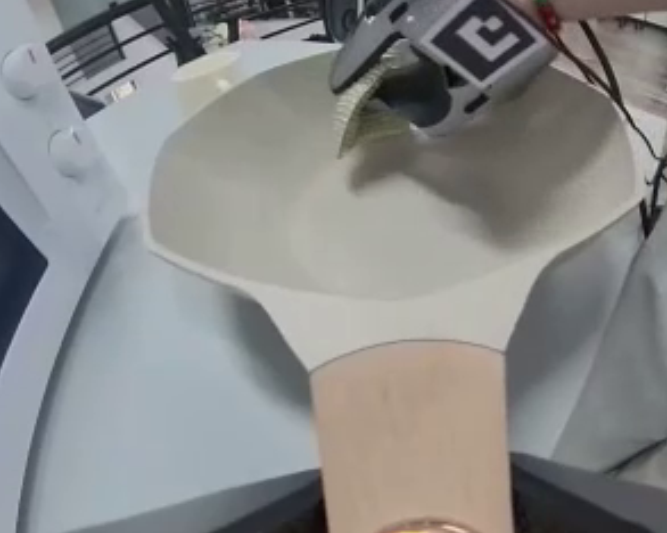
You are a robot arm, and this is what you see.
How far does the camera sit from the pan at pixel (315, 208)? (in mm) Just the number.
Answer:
288
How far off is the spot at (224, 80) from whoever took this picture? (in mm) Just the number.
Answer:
352
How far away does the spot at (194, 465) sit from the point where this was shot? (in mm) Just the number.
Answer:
163
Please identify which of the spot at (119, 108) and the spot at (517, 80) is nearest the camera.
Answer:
spot at (517, 80)
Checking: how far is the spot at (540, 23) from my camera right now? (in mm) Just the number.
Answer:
142
